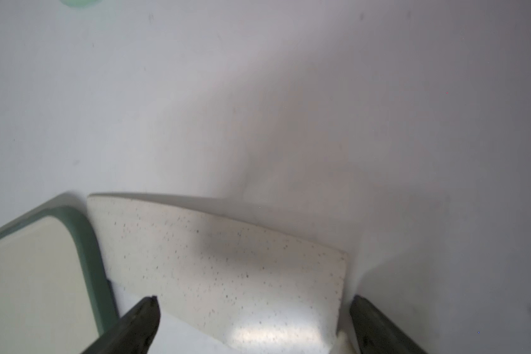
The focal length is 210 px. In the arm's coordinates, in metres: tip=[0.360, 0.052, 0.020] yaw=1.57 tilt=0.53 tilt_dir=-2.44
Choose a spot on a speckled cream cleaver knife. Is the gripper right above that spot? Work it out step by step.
Speckled cream cleaver knife: at (223, 278)
Going straight down, the gripper lands at: (260, 289)
Gap right in the picture ≈ -0.022 m
Gap up in the picture ≈ 0.002 m
Picture right, in the arm's axes = (cos(yaw), sin(yaw)) = (cos(1.57), sin(1.57)) = (0.001, 1.000)
Picture up, in the arm's axes = (-sin(yaw), cos(yaw)) = (-1.000, 0.001)
Move = gap right × picture right + gap up × picture up = -0.022 × (0.001, 1.000) + 0.002 × (-1.000, 0.001) = (-0.002, -0.022) m
Target = tip + move = (0.360, 0.052) + (-0.002, -0.022) = (0.358, 0.030) m
Length of the move = √((-0.002)² + (-0.022)²) = 0.022 m
Lined up (within 0.02 m)? 0.022 ≥ 0.02, so no
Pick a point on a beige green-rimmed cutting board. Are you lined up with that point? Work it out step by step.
Beige green-rimmed cutting board: at (10, 289)
Going straight down, the gripper lands at: (260, 289)
Gap right in the picture ≈ -0.250 m
Gap up in the picture ≈ -0.048 m
Picture right, in the arm's axes = (cos(yaw), sin(yaw)) = (cos(1.57), sin(1.57)) = (0.001, 1.000)
Picture up, in the arm's axes = (-sin(yaw), cos(yaw)) = (-1.000, 0.001)
Move = gap right × picture right + gap up × picture up = -0.250 × (0.001, 1.000) + (-0.048) × (-1.000, 0.001) = (0.048, -0.250) m
Target = tip + move = (0.360, 0.052) + (0.048, -0.250) = (0.408, -0.198) m
Length of the move = √(0.048² + (-0.250)²) = 0.255 m
Lined up (within 0.02 m)? 0.255 ≥ 0.02, so no
